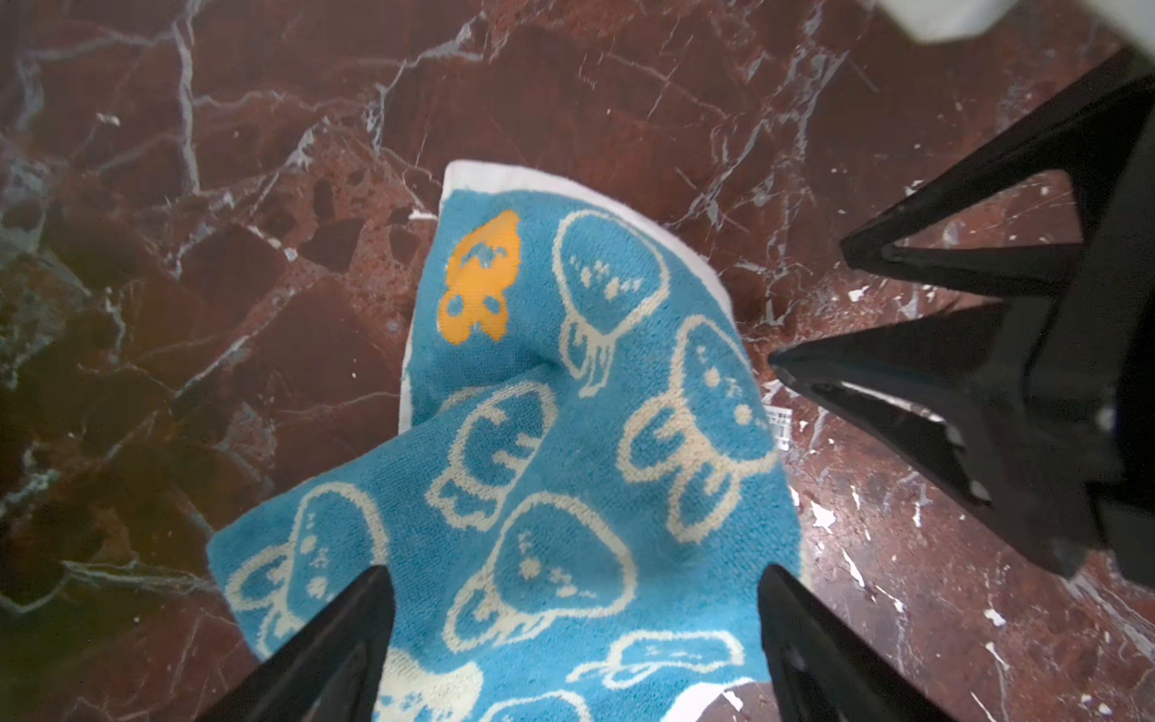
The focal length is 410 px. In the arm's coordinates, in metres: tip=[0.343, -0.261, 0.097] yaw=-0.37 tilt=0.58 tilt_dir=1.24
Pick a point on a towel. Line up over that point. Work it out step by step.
Towel: pixel (563, 468)
Where the gripper would land: (574, 552)
Offset right in the image ~ -0.003 m
Offset up in the image ~ 0.022 m
Image right, in the arm's axes = (cos(yaw), sin(yaw)) = (cos(-0.37), sin(-0.37)) = (0.932, -0.362)
Image up, in the arm's axes = (-sin(yaw), cos(yaw)) = (0.362, 0.932)
Move = offset right * image right + offset up * image up = -0.003 * (0.932, -0.362) + 0.022 * (0.362, 0.932) = (0.005, 0.022) m
Goal = tip + move = (0.343, -0.261) + (0.005, 0.022) = (0.348, -0.239) m
Length of the move = sqrt(0.005**2 + 0.022**2) = 0.023 m
Already lined up (within 0.02 m)? 0.023 >= 0.02, so no
